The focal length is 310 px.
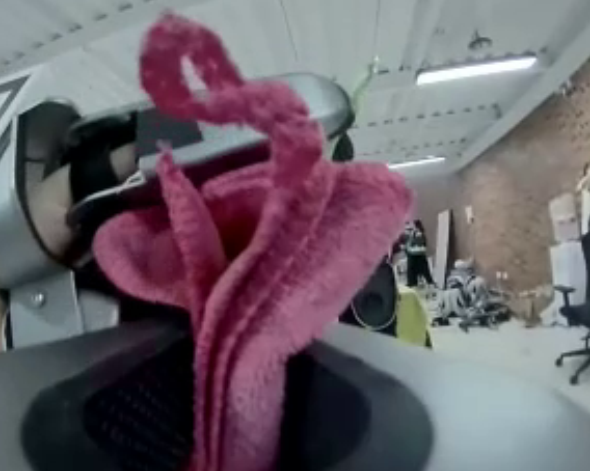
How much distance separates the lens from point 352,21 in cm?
222.9

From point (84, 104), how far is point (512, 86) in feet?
18.202

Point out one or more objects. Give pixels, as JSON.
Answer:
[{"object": "bunched red cloth", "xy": [254, 229]}]

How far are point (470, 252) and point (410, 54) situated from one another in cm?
472.7

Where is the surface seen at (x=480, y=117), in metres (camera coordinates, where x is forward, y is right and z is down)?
(4.629, 3.084, -1.744)

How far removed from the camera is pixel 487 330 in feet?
12.047

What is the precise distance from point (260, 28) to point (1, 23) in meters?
2.201

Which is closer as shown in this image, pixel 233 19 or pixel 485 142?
pixel 233 19

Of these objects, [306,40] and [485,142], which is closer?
[306,40]

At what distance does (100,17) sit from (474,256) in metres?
6.975

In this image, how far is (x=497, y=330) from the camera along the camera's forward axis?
3596 mm

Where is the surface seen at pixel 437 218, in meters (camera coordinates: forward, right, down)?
(6.825, 3.103, -0.275)

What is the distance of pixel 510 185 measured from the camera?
4.400 metres

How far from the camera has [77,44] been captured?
68.81 inches

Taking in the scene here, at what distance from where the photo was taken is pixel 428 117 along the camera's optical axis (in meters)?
4.531

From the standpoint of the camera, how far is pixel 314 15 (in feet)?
6.913

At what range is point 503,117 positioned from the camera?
4.122 m

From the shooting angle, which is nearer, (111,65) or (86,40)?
(86,40)
